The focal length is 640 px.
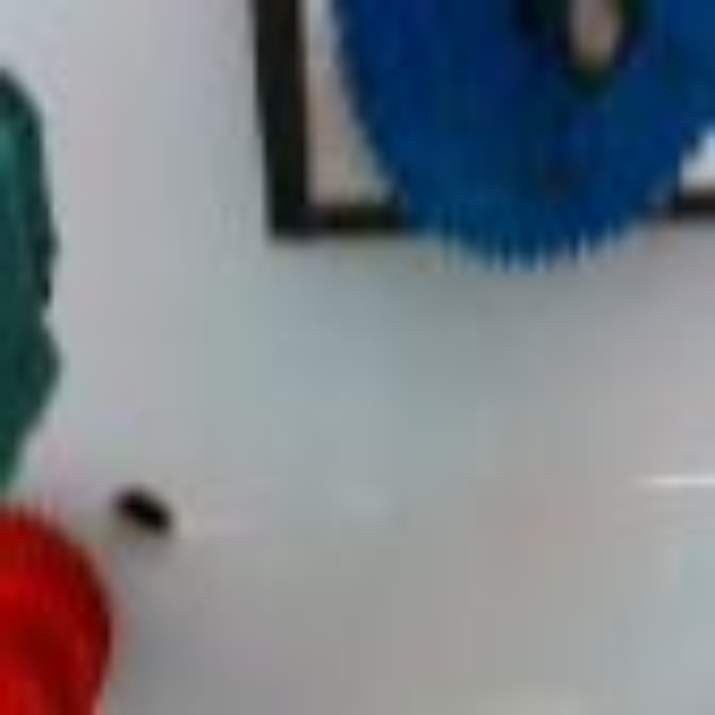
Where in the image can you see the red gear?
(38, 625)

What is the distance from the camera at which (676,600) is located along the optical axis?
0.352m

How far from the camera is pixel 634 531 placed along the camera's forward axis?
343 mm

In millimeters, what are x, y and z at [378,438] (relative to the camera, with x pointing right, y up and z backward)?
(10, -42, -339)

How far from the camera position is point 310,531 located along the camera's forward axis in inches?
14.09

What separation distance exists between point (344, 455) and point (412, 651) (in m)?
0.142

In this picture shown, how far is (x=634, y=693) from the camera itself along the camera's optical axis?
37.0 centimetres

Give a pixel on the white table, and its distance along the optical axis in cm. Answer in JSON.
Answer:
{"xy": [429, 472], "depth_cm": 34.2}

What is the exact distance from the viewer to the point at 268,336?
0.329 metres

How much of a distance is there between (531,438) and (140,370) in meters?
0.216

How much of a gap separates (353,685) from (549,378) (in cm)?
24.0

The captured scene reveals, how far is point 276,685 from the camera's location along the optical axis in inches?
15.38

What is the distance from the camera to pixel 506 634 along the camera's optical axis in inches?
14.46

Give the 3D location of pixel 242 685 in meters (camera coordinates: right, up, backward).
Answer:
(-0.078, -0.216, -0.390)

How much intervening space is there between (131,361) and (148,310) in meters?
0.032

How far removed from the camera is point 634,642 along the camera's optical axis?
0.361 m
